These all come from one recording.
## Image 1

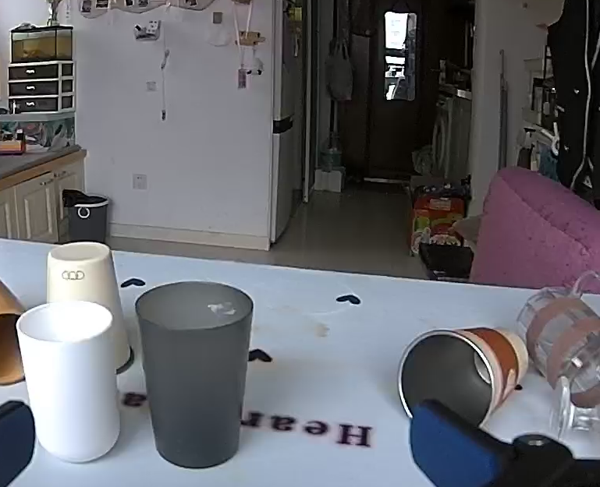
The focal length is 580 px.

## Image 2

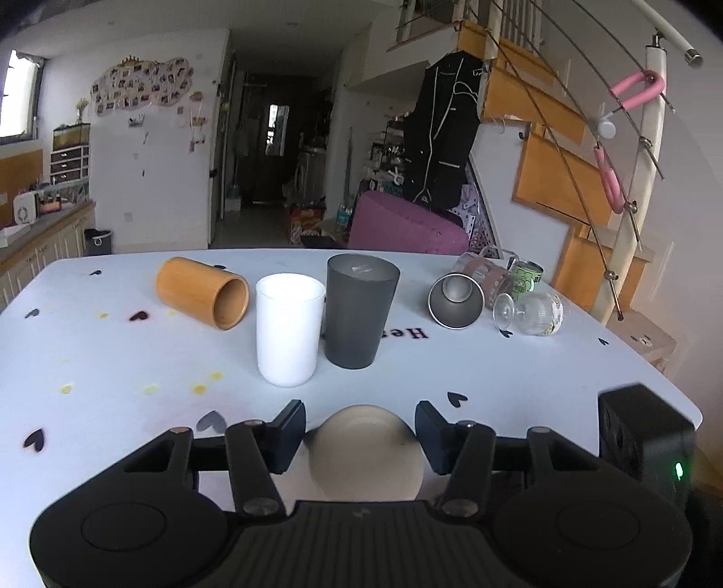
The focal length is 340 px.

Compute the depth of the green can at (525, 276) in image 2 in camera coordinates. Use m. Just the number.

0.6

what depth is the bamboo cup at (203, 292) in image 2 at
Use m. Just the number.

0.3

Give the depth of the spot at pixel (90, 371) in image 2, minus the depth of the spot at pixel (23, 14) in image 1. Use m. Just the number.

-2.4

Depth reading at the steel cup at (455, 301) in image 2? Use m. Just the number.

0.5

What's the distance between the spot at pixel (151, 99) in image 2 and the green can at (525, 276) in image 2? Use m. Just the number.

2.7

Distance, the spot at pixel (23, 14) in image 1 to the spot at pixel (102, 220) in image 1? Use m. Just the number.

1.2

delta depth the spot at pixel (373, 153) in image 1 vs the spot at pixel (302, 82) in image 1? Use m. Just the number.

1.2

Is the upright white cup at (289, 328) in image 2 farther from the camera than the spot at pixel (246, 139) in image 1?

no

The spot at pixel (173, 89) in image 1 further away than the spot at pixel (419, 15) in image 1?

no

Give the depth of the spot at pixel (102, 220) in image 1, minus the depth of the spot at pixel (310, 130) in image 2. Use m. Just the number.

-1.0

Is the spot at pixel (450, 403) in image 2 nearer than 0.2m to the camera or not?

no

